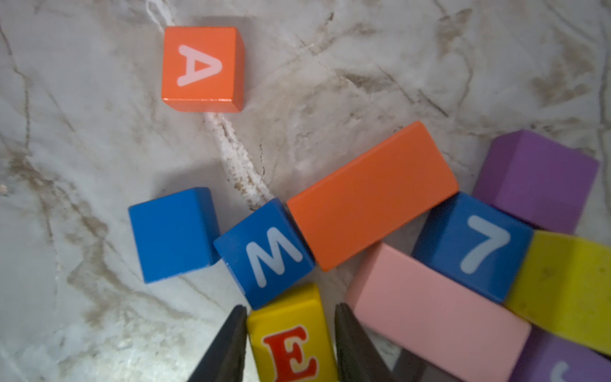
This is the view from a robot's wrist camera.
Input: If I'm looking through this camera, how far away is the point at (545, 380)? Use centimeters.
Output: around 9.5 cm
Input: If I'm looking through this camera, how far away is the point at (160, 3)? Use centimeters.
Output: around 10.6 cm
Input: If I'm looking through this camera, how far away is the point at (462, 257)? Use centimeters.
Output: around 9.4 cm
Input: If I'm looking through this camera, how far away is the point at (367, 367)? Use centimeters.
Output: around 6.8 cm
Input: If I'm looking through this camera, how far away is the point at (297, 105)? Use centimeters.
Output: around 10.8 cm
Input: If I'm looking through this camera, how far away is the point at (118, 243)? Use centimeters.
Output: around 10.7 cm
